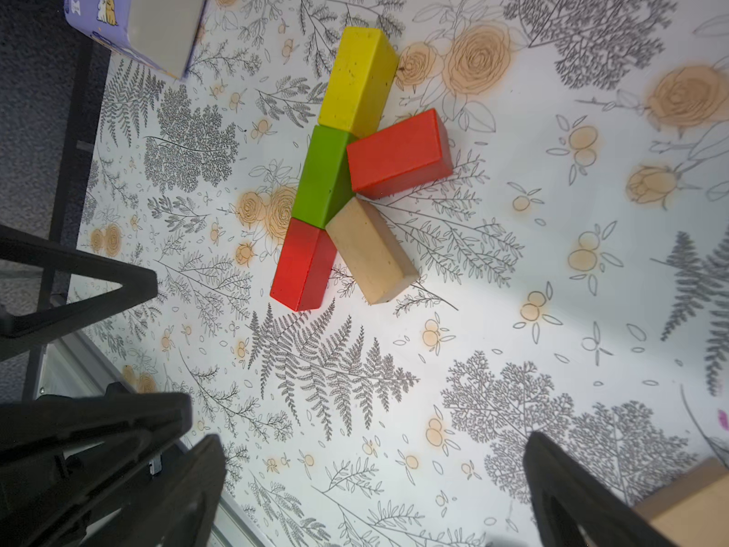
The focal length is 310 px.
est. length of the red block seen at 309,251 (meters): 0.057
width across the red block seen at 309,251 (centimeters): 3.8
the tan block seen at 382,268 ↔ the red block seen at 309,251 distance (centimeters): 5.8
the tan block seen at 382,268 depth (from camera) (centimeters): 18.9
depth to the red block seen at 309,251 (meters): 0.215
